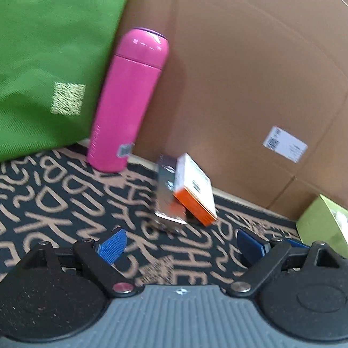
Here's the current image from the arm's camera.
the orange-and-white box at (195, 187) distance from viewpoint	0.250 m
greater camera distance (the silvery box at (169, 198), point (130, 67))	The silvery box at (169, 198)
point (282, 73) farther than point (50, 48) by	0.071 m
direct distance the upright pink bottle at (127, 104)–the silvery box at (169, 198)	0.127 m
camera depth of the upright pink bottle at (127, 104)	0.226 m
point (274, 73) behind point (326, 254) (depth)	0.163 m
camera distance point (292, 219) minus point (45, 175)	0.165 m
